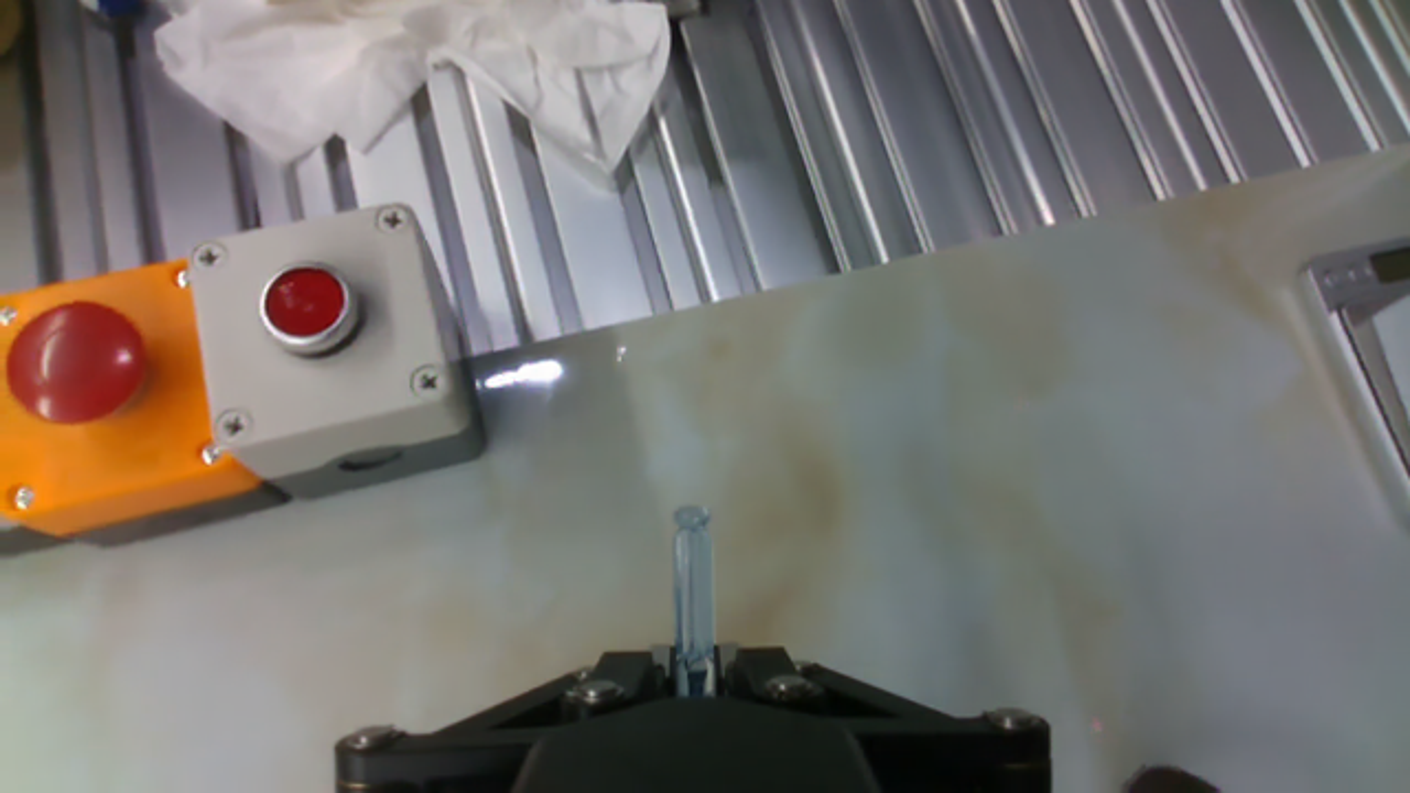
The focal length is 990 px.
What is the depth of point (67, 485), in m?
0.32
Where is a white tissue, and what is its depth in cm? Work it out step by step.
Location: (305, 69)
Opposite edges: (179, 85), (657, 85)
Span in pixels = 657 - 179 = 478 px
Real span ≈ 20.7 cm
Distance = focal length * real span / span in pixels = 990 * 20.7 / 478 = 42.9 cm
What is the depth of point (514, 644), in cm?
37.9
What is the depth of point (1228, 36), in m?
0.50
